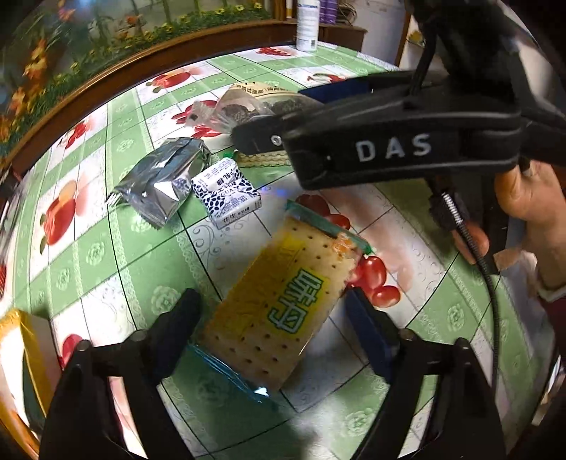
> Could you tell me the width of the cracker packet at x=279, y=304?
4.9cm
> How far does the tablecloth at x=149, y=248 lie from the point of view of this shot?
13.5cm
